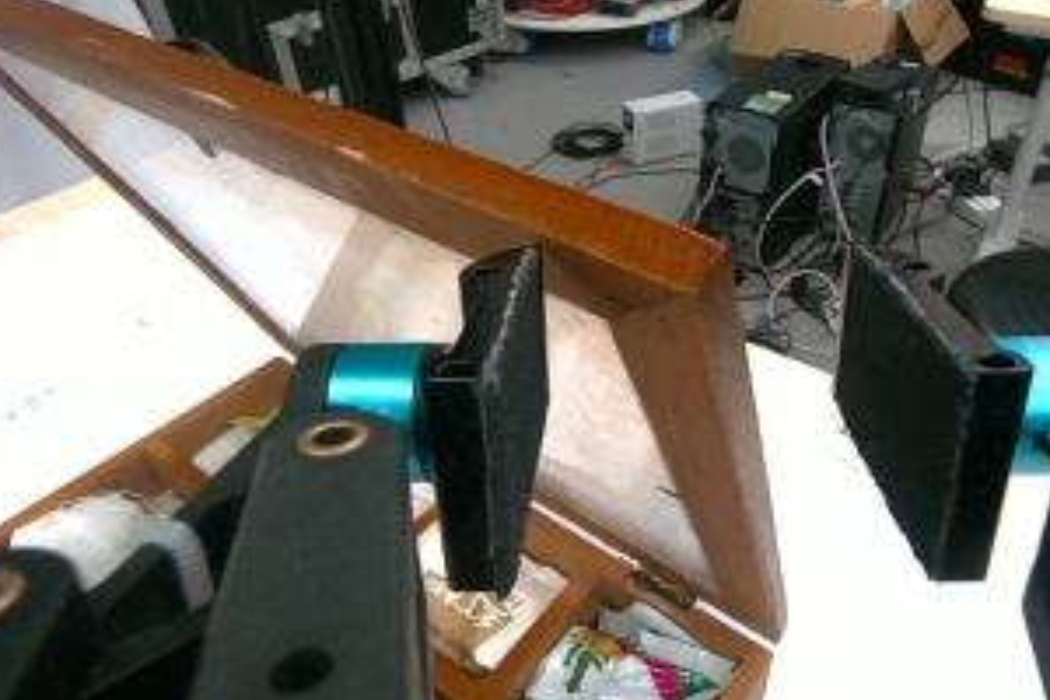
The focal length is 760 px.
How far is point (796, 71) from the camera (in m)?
1.675
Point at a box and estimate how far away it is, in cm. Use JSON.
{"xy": [789, 12], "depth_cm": 237.5}
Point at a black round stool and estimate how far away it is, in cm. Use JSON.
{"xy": [1044, 288], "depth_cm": 86.3}
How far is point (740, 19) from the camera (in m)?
2.491
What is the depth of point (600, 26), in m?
2.655
